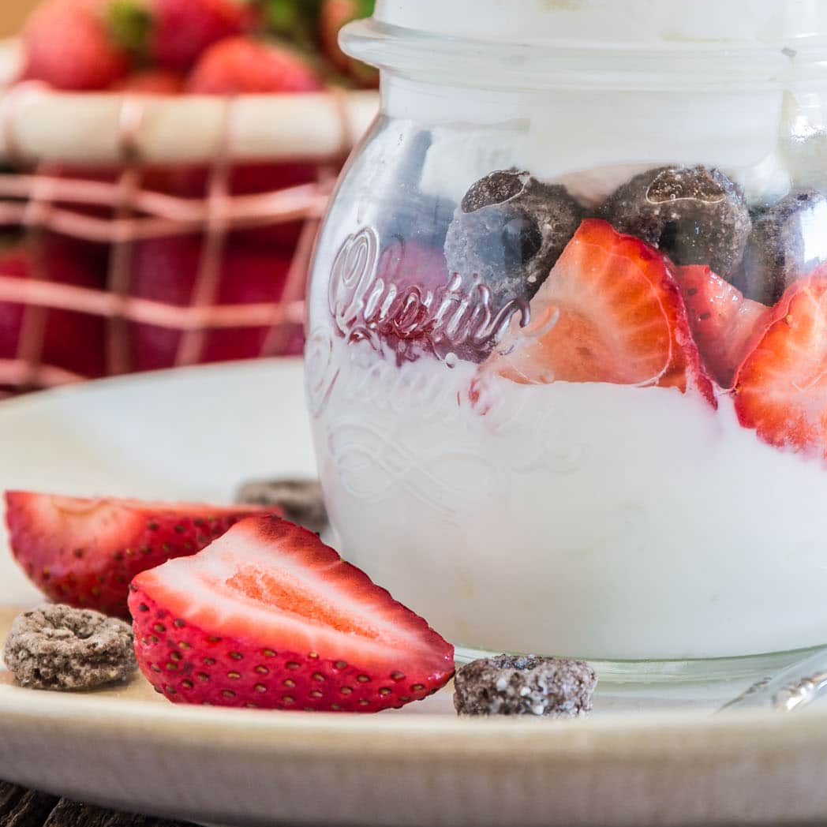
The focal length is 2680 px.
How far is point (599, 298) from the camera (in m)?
0.263
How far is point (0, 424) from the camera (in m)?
0.350
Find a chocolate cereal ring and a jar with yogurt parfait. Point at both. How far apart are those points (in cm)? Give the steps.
Chocolate cereal ring: pixel (524, 686), depth ≈ 25.6 cm
Jar with yogurt parfait: pixel (646, 260), depth ≈ 26.3 cm
Difference across the image ≈ 4.2 cm
Depth difference = 26.3 - 25.6 = 0.7 cm
Total distance = √(difference across the image² + depth difference²) = √(4.2² + 0.7²) = 4.3 cm
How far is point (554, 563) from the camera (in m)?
0.274
